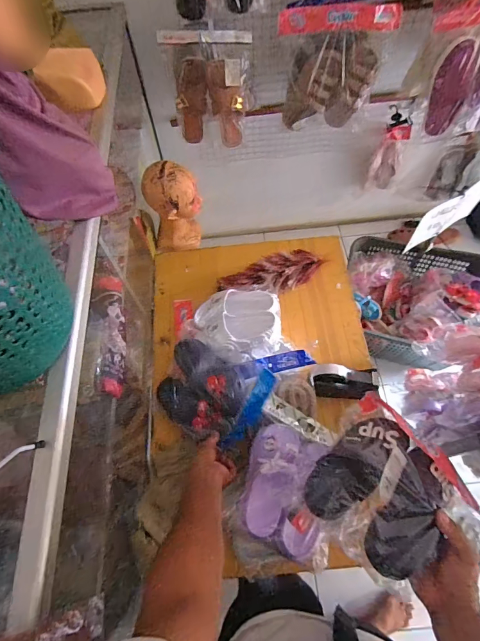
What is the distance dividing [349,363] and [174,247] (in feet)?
2.11

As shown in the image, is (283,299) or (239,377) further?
(283,299)

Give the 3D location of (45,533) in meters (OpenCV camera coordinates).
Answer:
(-0.227, 0.249, 0.419)

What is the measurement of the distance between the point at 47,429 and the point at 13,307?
0.18 meters

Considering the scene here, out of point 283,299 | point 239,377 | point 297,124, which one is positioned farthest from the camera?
point 297,124

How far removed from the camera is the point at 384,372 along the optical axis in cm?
164.0

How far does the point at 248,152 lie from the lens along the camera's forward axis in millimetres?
1539

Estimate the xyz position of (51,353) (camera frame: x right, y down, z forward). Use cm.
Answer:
(-25.6, 4.5, 48.5)

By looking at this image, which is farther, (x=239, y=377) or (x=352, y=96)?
(x=352, y=96)

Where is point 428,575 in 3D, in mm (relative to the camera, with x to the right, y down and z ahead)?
(250, 338, 476)

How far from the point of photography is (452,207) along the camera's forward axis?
120.1 centimetres

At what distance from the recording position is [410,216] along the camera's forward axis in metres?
1.78

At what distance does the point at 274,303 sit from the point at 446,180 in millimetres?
1281

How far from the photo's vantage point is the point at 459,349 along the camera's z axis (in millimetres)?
800

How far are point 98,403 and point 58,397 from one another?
0.22m

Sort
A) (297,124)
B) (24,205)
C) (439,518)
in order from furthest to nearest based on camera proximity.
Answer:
(297,124), (24,205), (439,518)

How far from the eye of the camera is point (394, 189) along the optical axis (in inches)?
65.29

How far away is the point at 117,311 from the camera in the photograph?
768 millimetres

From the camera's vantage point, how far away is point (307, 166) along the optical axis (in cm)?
168.2

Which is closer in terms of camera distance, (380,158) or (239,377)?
(239,377)

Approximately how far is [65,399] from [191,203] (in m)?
0.68

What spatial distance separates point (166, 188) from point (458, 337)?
0.79 m

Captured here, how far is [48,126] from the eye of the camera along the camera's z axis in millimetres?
533
